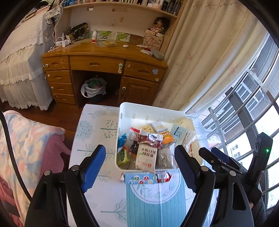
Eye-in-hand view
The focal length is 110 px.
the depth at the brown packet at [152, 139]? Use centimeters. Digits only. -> 32.6
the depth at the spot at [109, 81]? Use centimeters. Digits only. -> 125.7
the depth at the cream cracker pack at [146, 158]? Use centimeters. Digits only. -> 28.3
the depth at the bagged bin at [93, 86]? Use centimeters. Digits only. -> 113.7
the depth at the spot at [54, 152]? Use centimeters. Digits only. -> 45.2
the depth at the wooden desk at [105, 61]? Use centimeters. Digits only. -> 72.2
